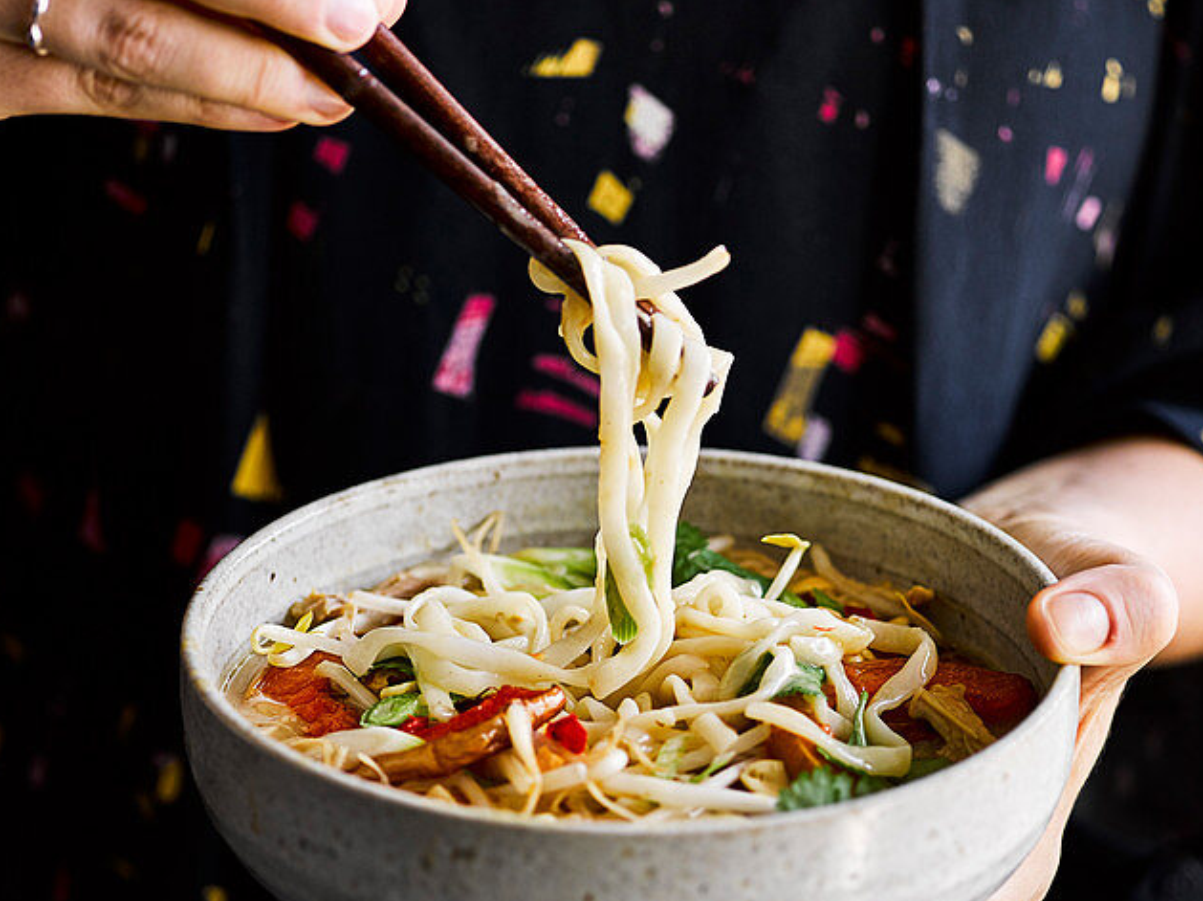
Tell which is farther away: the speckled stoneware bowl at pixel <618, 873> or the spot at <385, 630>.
The spot at <385, 630>
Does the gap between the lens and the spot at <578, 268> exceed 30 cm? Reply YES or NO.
YES
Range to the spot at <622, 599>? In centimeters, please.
53 cm
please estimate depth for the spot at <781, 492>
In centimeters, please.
58 cm
